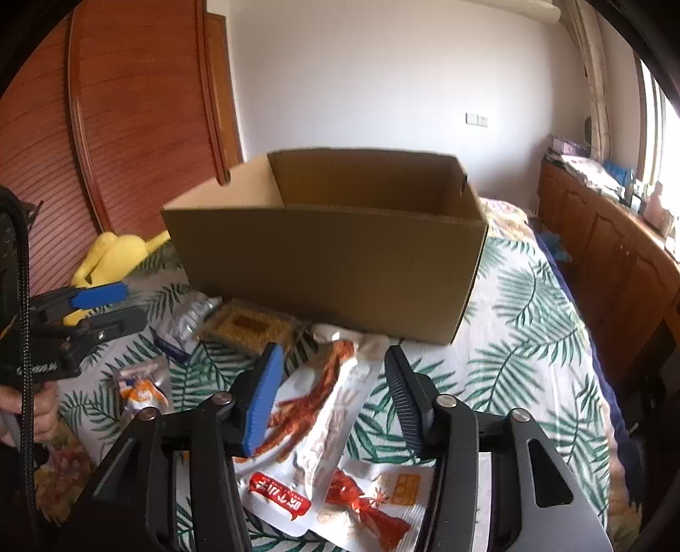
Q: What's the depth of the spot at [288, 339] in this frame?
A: About 220 millimetres.
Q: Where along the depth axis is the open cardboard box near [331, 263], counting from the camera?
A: About 197 millimetres.
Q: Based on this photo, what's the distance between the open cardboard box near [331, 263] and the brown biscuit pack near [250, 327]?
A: About 98 millimetres.
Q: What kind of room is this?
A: It looks like a bedroom, with a bed in the middle and wooden cabinets along the side.
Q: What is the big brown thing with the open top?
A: It is an empty-looking cardboard box.
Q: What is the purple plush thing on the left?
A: The plush-looking thing on the left is yellow, not purple.
